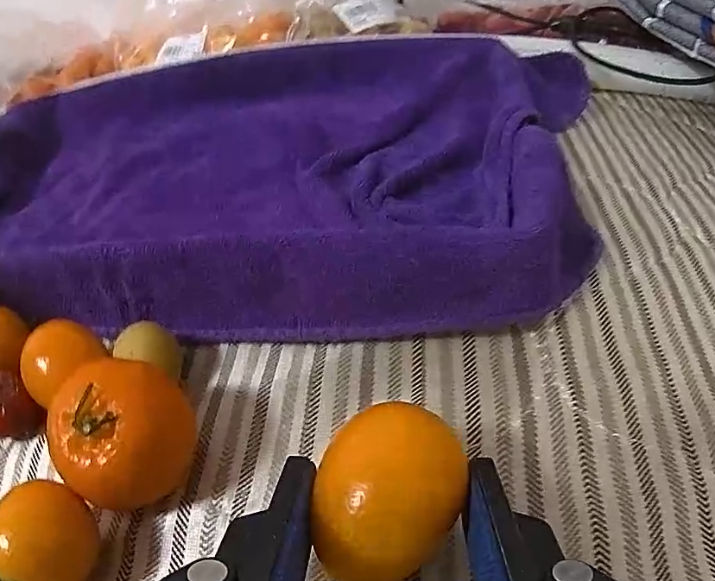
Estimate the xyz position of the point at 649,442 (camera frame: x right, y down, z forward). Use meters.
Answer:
(0.083, 0.042, 0.131)

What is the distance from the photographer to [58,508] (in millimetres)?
113

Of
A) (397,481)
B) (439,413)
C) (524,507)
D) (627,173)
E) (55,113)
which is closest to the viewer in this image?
(397,481)

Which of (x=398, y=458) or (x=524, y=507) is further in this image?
(x=524, y=507)

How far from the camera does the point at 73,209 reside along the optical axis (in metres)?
0.266

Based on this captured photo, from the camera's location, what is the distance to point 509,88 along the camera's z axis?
0.232 meters

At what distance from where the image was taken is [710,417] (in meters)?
0.132

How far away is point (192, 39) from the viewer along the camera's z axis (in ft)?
1.315

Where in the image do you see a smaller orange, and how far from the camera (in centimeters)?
[390,493], 9.6 centimeters

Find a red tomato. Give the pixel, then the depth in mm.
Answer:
[4,402], 151 mm

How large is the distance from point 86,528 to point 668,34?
39.0 cm

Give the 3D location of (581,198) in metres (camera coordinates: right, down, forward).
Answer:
(0.099, -0.043, 0.221)

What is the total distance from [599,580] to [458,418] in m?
0.080

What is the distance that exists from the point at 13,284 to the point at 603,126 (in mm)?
307

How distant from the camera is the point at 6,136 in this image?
29.6 centimetres

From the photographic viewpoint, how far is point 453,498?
0.100 meters

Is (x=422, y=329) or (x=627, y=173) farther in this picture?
(x=627, y=173)

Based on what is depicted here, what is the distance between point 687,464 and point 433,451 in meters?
0.082

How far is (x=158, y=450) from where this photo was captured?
12.3cm
